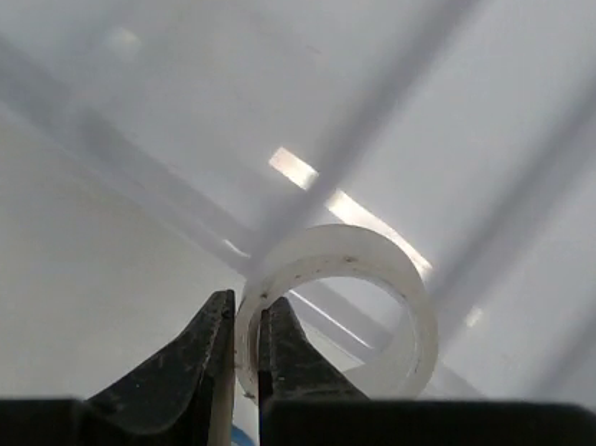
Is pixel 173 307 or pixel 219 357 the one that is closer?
pixel 219 357

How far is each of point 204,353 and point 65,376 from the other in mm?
184

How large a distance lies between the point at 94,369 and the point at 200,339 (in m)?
0.17

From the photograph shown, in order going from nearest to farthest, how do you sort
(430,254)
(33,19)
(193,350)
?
(193,350)
(33,19)
(430,254)

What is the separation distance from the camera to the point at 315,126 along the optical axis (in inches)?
9.80

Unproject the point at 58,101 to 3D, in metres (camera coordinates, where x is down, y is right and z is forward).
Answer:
(-0.051, -0.100, 0.232)

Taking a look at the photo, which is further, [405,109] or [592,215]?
[592,215]

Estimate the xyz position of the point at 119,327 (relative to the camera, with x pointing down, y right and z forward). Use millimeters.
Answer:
(48, -82, 253)

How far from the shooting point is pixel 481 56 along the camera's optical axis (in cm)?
25.4

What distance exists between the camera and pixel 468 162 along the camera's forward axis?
261 millimetres

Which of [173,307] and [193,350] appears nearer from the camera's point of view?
[193,350]

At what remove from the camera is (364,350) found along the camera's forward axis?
0.27 meters

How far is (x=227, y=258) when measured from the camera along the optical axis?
0.835ft

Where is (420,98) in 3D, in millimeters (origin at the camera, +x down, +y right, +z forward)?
(-55, 54, 253)

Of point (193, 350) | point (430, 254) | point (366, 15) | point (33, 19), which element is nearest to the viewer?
point (193, 350)

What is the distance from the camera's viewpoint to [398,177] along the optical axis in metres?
0.26

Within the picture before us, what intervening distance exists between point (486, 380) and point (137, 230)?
184 millimetres

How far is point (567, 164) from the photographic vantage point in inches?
10.56

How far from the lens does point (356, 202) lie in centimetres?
25.7

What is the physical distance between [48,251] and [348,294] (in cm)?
13.7

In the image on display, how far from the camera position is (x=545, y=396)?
287 millimetres

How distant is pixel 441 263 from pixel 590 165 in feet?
0.27

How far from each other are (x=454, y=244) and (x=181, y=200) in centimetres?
12.7
